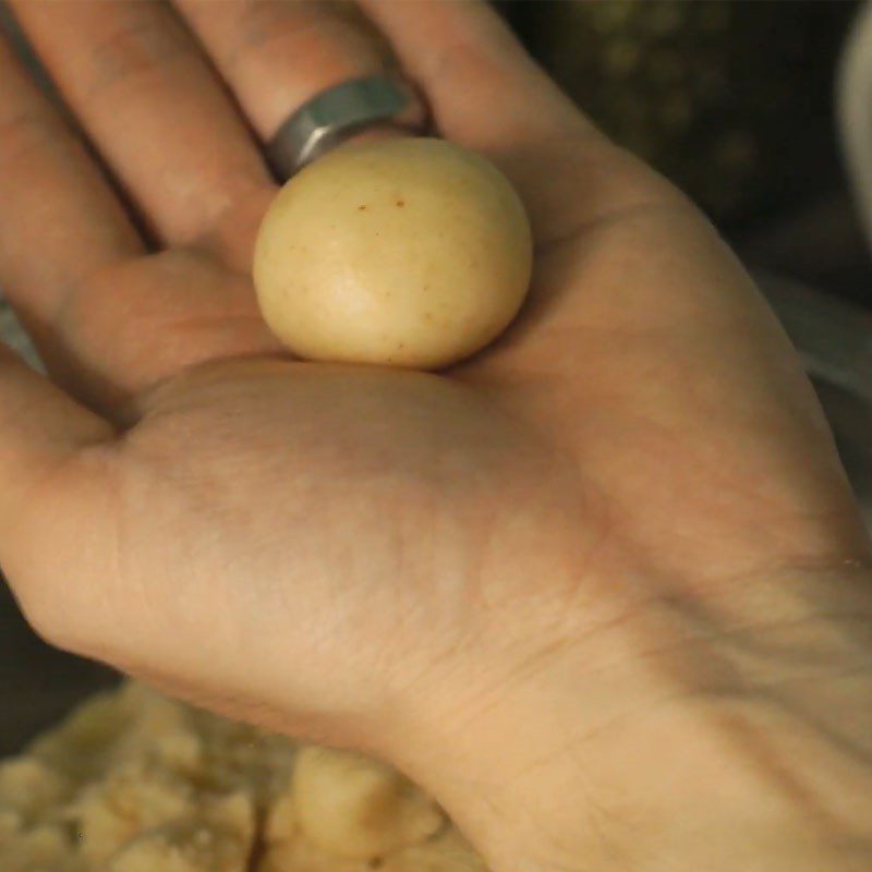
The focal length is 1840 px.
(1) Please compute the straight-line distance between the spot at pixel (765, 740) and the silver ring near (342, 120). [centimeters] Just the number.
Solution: 10.5
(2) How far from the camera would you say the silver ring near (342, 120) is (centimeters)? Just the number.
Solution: 25.2
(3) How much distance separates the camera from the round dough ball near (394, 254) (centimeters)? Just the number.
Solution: 21.6
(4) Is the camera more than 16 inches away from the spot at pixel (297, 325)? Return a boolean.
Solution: false
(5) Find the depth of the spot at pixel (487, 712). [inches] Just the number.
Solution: 8.1
